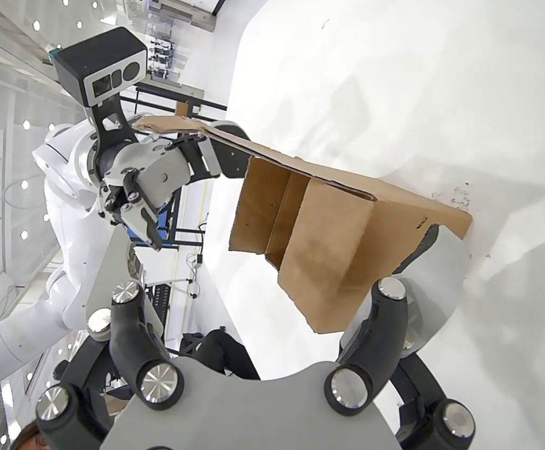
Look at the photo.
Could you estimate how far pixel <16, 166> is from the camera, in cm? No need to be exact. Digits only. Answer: 401
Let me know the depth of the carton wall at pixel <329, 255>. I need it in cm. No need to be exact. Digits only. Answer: 13
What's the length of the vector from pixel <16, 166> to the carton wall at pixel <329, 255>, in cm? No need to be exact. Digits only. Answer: 602
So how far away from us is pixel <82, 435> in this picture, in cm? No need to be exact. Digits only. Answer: 6
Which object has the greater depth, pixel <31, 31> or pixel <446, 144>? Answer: pixel <31, 31>
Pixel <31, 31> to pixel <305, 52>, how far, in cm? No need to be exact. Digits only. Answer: 561
